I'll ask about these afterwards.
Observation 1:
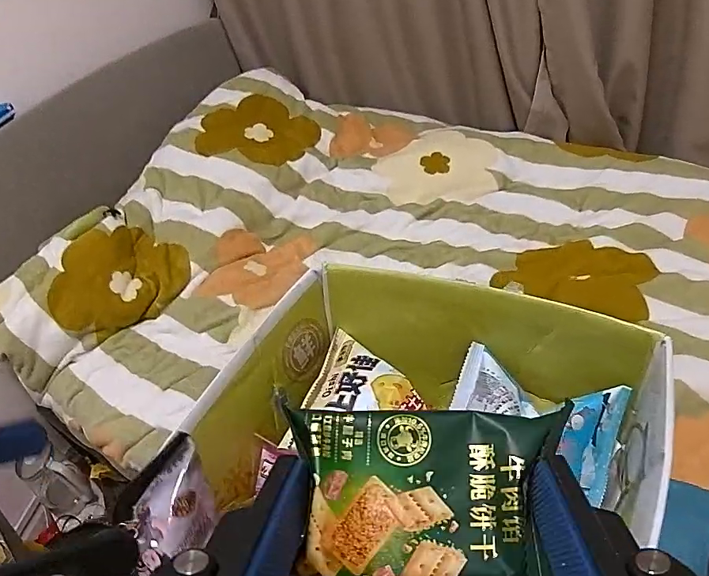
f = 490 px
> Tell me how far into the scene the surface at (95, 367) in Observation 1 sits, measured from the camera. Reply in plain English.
Seen from the camera, the surface at (95, 367) in Observation 1 lies at a depth of 74.8 centimetres.
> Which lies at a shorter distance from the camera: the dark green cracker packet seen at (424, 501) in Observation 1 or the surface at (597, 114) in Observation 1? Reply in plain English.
The nearer to the camera, of the dark green cracker packet seen at (424, 501) in Observation 1 and the surface at (597, 114) in Observation 1, is the dark green cracker packet seen at (424, 501) in Observation 1.
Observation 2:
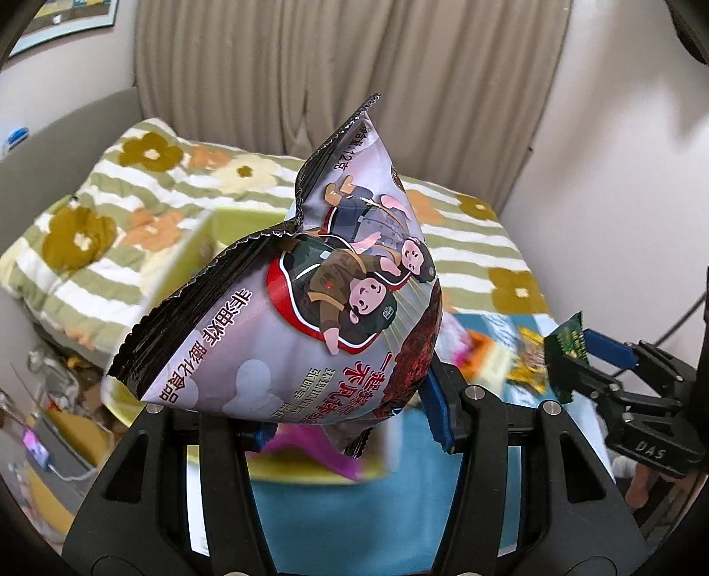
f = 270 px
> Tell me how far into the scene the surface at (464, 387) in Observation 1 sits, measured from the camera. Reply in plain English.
The distance from the camera to the surface at (464, 387) in Observation 1 is 30.2 centimetres.
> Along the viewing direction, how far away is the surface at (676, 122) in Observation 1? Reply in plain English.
The camera sees the surface at (676, 122) in Observation 1 at a depth of 97.4 centimetres.
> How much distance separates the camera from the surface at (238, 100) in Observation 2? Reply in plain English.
Seen from the camera, the surface at (238, 100) in Observation 2 lies at a depth of 105.5 centimetres.
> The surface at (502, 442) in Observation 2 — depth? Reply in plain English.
The camera is separated from the surface at (502, 442) in Observation 2 by 5.3 centimetres.
